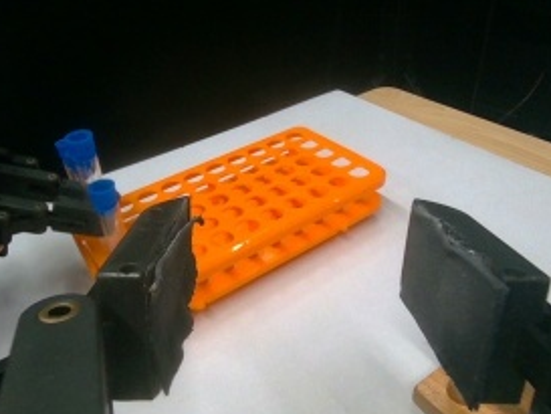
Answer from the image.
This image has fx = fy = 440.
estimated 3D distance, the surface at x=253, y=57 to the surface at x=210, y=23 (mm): 184
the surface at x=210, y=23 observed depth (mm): 1126
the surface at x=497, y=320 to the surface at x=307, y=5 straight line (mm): 1437
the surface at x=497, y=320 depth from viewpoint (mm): 71
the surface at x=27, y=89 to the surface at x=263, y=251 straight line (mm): 774
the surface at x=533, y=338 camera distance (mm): 69
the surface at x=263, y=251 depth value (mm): 340
